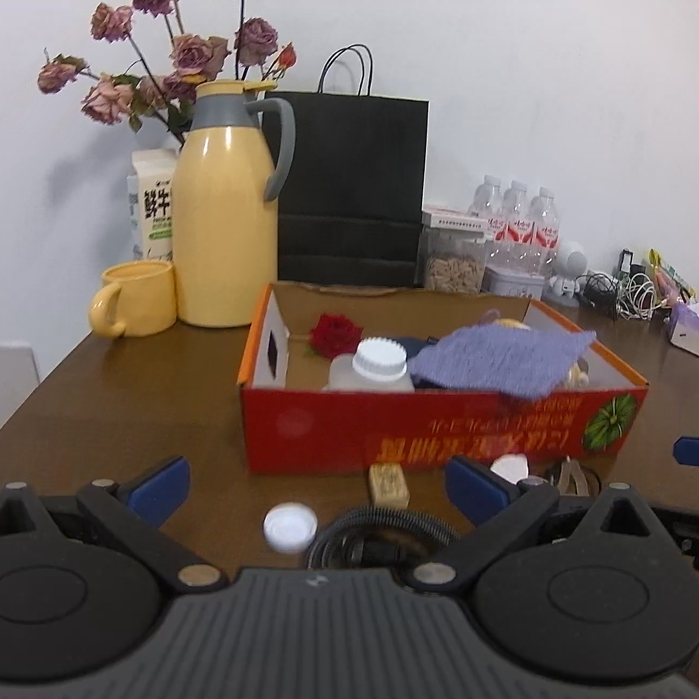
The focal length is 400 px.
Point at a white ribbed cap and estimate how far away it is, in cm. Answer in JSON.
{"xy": [378, 360], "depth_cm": 28.6}
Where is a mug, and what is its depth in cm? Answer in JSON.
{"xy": [136, 299], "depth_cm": 44.8}
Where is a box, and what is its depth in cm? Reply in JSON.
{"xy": [298, 428], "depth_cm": 24.6}
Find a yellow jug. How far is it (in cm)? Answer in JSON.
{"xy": [226, 183], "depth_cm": 42.6}
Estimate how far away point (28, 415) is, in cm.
30.5
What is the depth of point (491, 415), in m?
0.25
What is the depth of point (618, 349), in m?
0.52
